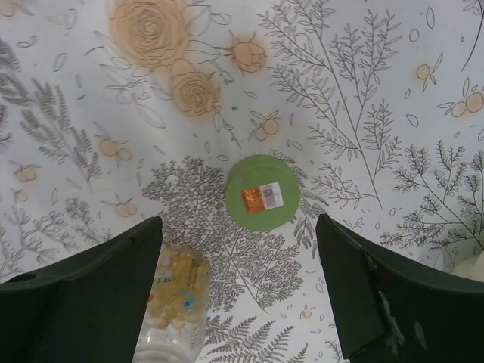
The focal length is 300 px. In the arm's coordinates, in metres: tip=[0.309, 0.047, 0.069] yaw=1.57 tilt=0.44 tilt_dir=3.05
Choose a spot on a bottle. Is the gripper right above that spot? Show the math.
Bottle: at (172, 334)
Where the gripper would land: (237, 185)
Error right in the image ≈ -0.041 m
Error up in the image ≈ -0.075 m
Image right, in the arm's axes = (cos(yaw), sin(yaw)) = (cos(1.57), sin(1.57)) = (0.001, 1.000)
Image up, in the arm's axes = (-sin(yaw), cos(yaw)) = (-1.000, 0.001)
Move = error right * image right + error up * image up = -0.041 * (0.001, 1.000) + (-0.075) * (-1.000, 0.001) = (0.075, -0.041) m
Goal = tip + move = (0.309, 0.047) + (0.075, -0.041) = (0.384, 0.006) m
Length of the move = sqrt(0.075^2 + (-0.041)^2) = 0.085 m
Lined up (within 0.02 m)? 0.085 >= 0.02, so no
